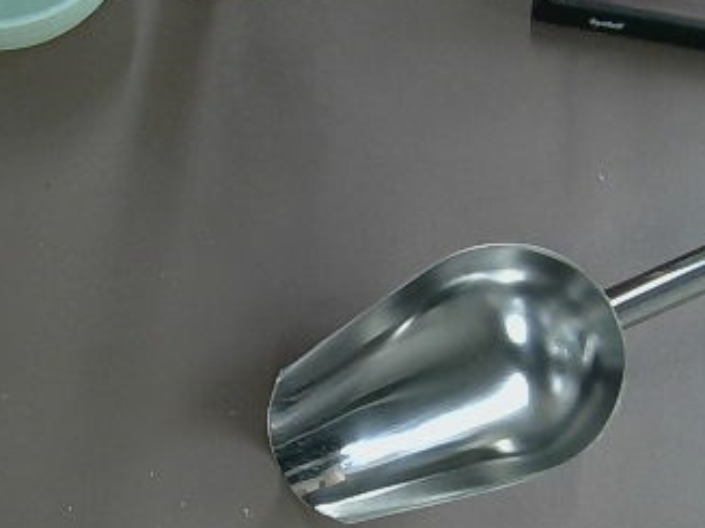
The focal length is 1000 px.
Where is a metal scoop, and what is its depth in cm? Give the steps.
Position in the image: (475, 378)
Edges: (503, 245), (597, 434)
Span in pixels = sqrt((597 - 503)^2 + (434 - 245)^2) = 211 px
Real span ≈ 8.6 cm
Distance = focal length * real span / span in pixels = 1000 * 8.6 / 211 = 40.8 cm
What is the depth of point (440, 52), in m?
0.471
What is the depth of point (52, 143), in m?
0.454
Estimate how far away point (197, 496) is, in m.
0.430
